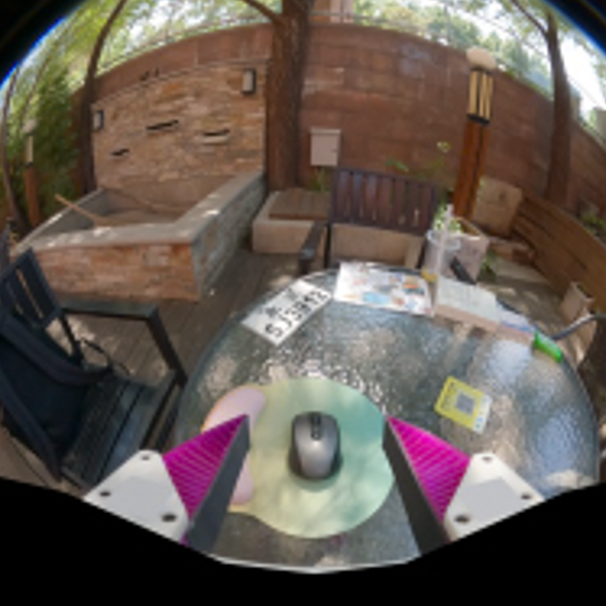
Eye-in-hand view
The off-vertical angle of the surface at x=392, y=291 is 89°.
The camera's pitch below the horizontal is 37°.
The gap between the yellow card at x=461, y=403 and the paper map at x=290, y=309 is 26.6 centimetres.
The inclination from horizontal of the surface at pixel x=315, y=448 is 4°.
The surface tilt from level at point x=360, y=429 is 0°.
